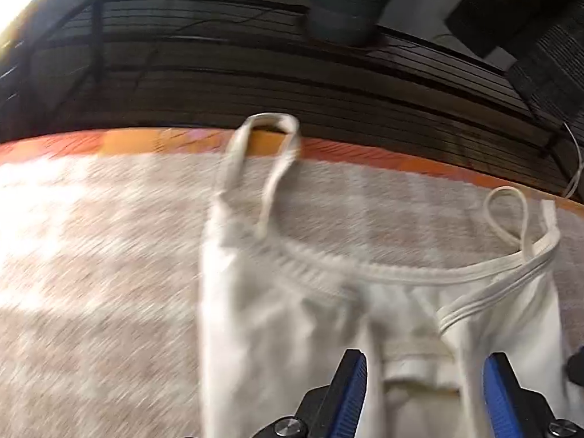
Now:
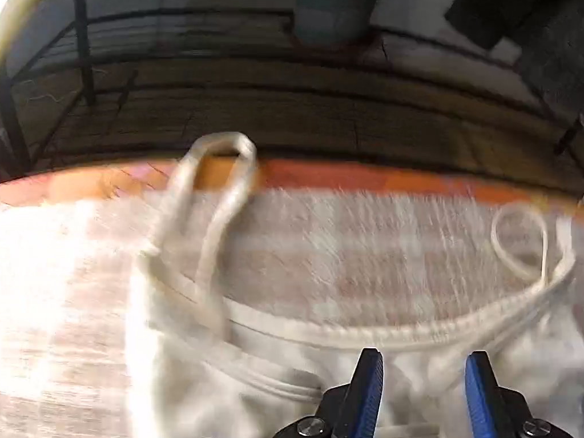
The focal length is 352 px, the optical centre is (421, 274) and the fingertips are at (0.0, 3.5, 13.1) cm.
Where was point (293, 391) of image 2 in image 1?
[343, 299]
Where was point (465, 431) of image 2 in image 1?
[470, 361]
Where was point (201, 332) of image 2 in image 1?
[271, 252]
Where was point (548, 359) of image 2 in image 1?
[531, 311]
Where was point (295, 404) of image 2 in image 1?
[345, 308]
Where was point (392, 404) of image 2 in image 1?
[410, 321]
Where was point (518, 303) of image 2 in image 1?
[507, 264]
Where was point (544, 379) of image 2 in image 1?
[528, 327]
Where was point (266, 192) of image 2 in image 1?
[307, 161]
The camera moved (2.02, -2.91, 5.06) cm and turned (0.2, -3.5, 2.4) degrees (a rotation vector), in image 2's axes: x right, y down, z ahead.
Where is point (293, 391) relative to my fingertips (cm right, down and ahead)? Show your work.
Same point in image 1: (343, 299)
Lens distortion: too large to triangulate
Estimated depth ≈ 11.3 cm
Right of the camera ≈ -4.5 cm
Down from the camera ≈ 4.1 cm
From the fingertips = (right, down, depth) - fingertips = (-4.5, 4.1, 11.3) - (0.0, 3.5, 13.1) = (-4.5, 0.6, -1.8) cm
Between the fingers? maybe
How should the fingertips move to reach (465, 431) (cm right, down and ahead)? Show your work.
Same point in image 1: (470, 361)
Lens distortion: too large to triangulate
Estimated depth ≈ 14.0 cm
Right of the camera ≈ 1.9 cm
Down from the camera ≈ 6.8 cm
From the fingertips = (right, down, depth) - fingertips = (1.9, 6.8, 14.0) - (0.0, 3.5, 13.1) = (1.9, 3.3, 0.9) cm
Between the fingers? no
